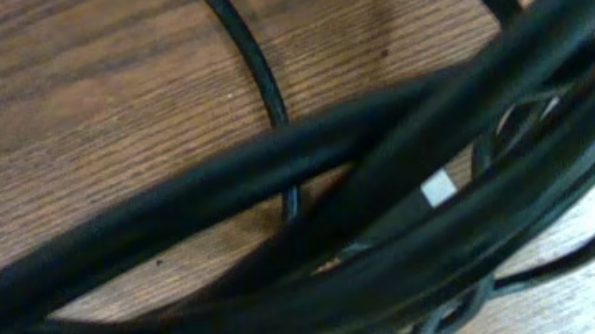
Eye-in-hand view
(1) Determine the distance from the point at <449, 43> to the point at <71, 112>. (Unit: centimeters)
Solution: roughly 11.5 centimeters
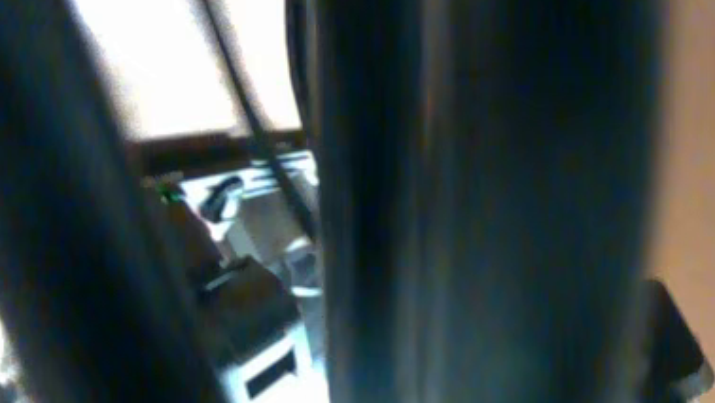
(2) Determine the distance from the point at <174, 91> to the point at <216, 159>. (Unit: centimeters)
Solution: roughly 8.4 centimeters
